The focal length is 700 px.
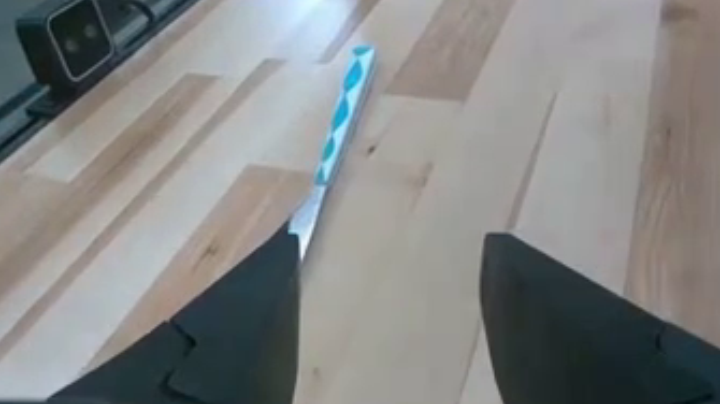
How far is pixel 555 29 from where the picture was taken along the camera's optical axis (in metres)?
0.419

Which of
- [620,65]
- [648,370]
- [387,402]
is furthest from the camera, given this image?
[620,65]

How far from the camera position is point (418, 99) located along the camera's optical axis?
0.377 m

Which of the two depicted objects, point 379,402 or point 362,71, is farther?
point 362,71

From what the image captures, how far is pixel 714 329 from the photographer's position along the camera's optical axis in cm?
24.5

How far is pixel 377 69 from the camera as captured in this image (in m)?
0.407

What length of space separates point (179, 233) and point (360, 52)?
0.517ft

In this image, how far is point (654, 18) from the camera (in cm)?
41.7

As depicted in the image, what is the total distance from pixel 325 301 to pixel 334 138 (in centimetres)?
9.7

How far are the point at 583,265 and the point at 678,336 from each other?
206 millimetres

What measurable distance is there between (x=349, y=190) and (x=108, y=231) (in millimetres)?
113

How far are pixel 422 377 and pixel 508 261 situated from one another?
15.5 centimetres

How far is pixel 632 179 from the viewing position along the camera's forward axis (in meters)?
0.309

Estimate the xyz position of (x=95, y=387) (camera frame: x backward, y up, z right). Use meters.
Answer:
(-0.061, -0.016, -0.023)

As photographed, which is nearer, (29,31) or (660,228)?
(660,228)

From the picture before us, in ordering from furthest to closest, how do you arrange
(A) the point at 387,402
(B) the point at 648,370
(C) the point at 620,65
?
1. (C) the point at 620,65
2. (A) the point at 387,402
3. (B) the point at 648,370

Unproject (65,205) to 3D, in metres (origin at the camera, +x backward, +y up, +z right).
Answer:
(-0.338, -0.001, -0.145)

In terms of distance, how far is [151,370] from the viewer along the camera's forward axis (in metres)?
0.064

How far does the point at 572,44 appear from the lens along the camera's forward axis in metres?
0.403

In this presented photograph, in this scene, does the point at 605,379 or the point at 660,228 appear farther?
the point at 660,228

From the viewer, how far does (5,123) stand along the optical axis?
401mm

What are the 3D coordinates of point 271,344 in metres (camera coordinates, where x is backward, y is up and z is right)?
(-0.080, -0.016, -0.010)

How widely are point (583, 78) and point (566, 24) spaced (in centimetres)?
6.3
